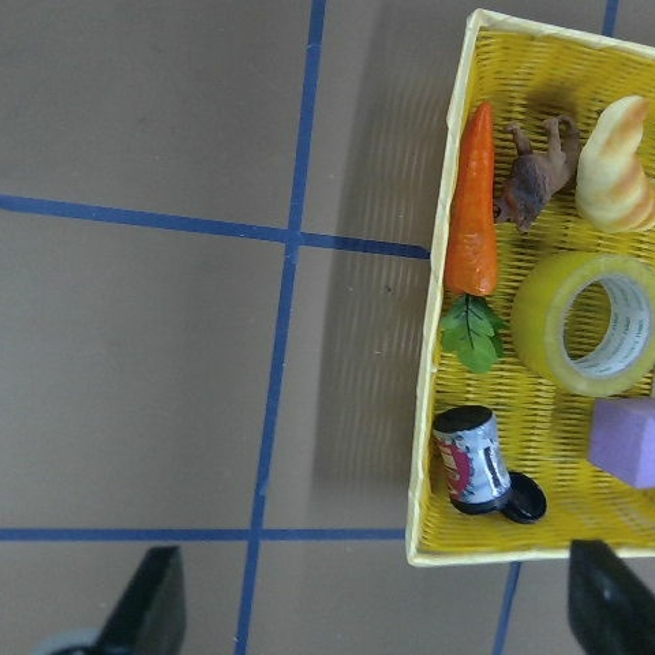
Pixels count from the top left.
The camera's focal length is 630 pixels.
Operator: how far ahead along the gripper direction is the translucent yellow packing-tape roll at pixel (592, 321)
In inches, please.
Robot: 15.2 inches.
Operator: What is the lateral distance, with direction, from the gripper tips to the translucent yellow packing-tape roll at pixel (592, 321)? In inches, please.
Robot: Right: 8.5 inches.
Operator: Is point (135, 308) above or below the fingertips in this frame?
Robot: Above.
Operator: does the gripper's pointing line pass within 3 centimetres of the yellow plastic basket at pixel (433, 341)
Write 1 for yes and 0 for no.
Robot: 0
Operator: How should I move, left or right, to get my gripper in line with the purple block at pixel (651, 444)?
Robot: Right.
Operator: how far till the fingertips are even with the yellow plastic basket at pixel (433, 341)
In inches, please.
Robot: 11.1 inches.
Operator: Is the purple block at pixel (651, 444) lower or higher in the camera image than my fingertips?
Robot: Higher.
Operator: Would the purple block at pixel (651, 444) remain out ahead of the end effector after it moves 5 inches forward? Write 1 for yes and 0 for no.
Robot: 1
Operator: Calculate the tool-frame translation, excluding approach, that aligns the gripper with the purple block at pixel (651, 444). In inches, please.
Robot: Right: 9.5 inches; down: 2.8 inches.
